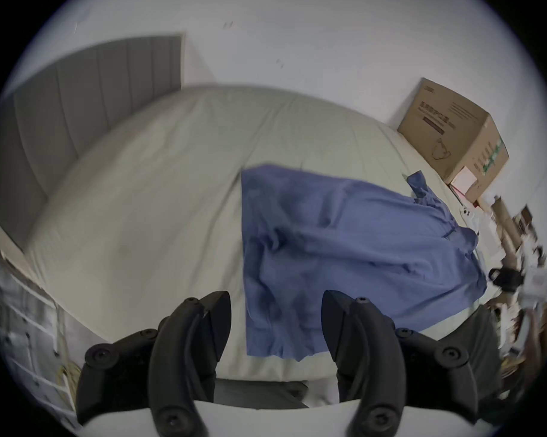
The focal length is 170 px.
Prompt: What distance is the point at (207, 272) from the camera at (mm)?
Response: The camera is 172 mm from the point at (207, 272).

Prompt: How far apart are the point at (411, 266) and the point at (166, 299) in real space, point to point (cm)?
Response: Looks like 33.5 cm.

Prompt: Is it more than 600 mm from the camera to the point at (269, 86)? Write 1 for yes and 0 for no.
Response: 1

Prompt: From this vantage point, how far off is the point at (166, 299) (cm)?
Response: Its depth is about 14.3 cm.

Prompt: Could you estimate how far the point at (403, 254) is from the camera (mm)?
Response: About 219 mm from the camera.

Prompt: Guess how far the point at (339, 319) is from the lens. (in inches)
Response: It's 3.2 in away.

